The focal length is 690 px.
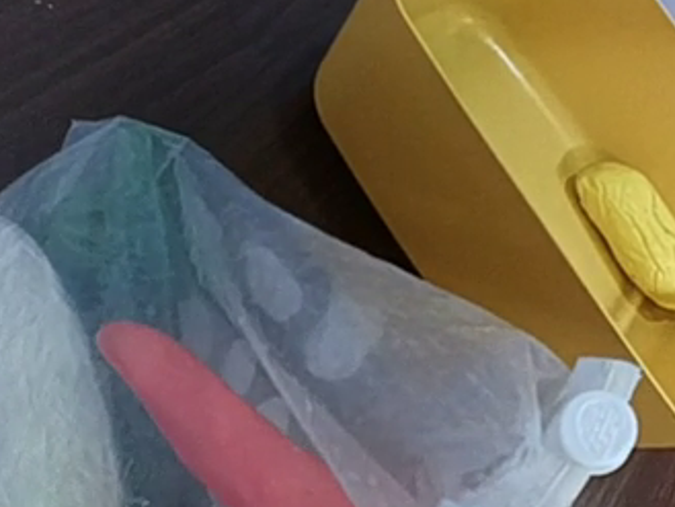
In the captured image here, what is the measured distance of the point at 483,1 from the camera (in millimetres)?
446

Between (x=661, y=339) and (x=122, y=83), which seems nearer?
(x=122, y=83)

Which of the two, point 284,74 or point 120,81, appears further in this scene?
point 284,74

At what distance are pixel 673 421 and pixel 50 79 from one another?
1.127 feet

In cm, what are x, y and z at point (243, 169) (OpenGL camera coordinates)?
(-4.9, 4.3, -35.6)

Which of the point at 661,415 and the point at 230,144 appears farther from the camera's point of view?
the point at 230,144

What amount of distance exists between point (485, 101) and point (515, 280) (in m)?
0.179

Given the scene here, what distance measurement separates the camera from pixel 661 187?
44.1cm

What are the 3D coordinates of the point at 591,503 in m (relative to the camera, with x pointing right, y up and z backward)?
(0.153, -0.158, -0.389)

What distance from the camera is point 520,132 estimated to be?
1.480 ft

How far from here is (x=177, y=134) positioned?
34.5cm

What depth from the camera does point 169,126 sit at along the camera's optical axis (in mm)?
345

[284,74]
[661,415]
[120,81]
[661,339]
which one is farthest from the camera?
[661,339]

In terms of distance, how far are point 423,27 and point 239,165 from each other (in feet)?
0.560

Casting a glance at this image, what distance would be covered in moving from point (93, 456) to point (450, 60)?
0.344m

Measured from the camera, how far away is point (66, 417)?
0.645 feet

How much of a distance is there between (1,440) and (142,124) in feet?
0.580

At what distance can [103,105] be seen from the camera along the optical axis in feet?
1.090

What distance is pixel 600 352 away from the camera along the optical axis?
28.9cm

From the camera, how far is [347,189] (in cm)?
38.1

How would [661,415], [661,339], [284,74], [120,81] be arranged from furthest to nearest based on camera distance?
[661,339] → [284,74] → [120,81] → [661,415]

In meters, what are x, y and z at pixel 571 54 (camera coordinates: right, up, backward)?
(0.159, 0.137, -0.440)

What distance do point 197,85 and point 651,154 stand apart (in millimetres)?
301
